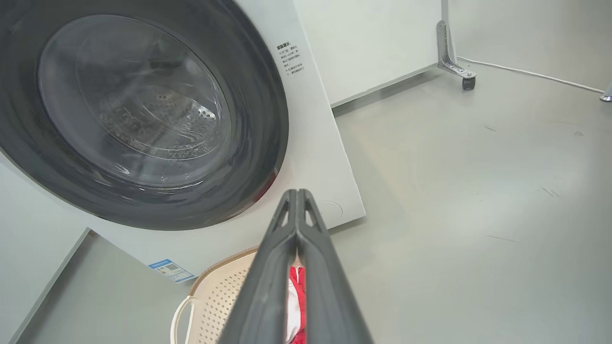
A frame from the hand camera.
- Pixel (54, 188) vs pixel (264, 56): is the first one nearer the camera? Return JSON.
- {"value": false}
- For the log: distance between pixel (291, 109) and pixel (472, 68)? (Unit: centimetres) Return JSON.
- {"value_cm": 108.3}
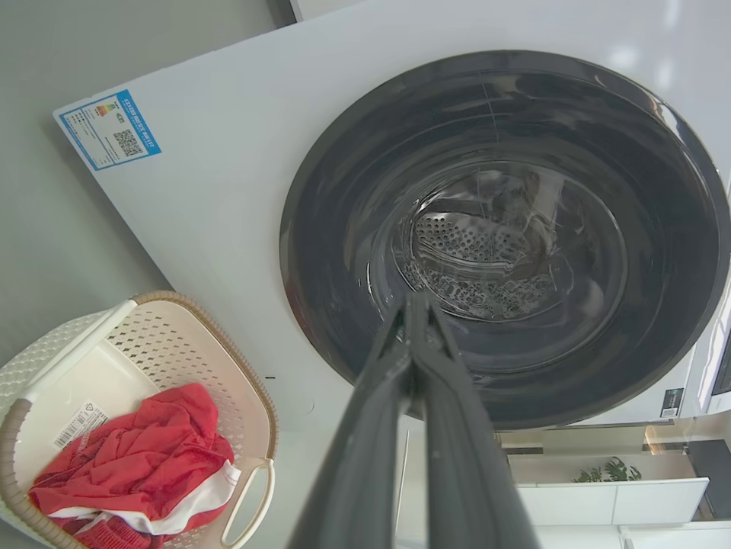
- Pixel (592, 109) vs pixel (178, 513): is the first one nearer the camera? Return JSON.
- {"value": true}
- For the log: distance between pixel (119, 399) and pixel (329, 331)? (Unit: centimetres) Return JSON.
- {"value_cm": 26.6}
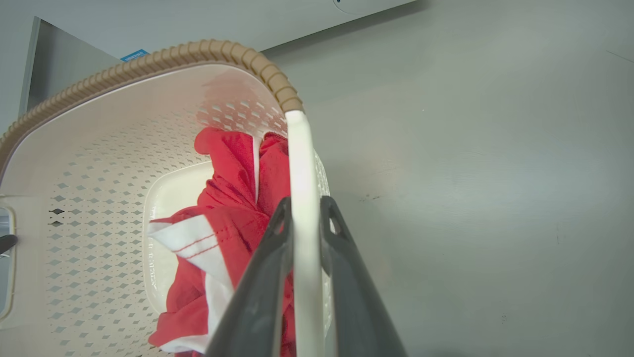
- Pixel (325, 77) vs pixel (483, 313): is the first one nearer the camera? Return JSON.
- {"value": false}
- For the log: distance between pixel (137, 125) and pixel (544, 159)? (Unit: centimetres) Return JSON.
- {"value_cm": 47.4}
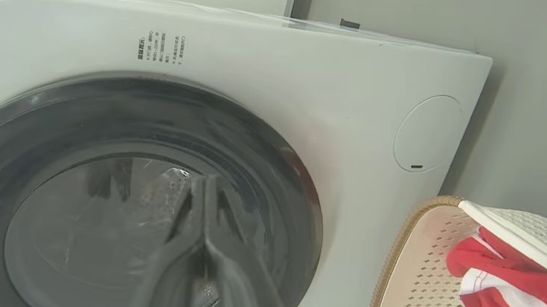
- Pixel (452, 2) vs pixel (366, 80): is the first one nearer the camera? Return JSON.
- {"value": false}
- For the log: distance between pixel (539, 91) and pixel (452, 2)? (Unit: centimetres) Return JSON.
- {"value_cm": 22.6}
